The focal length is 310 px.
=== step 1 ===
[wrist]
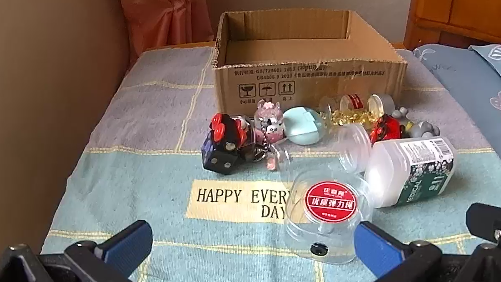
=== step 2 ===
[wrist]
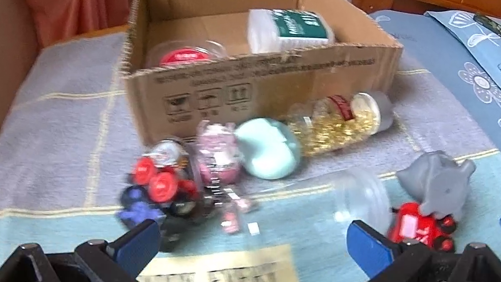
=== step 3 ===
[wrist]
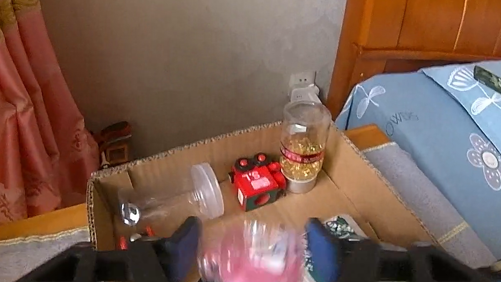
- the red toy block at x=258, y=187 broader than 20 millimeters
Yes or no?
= Yes
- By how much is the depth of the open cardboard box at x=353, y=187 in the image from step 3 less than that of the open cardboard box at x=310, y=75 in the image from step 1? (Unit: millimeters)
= 56
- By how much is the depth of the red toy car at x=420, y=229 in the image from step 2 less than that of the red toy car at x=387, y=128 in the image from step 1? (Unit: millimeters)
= 116
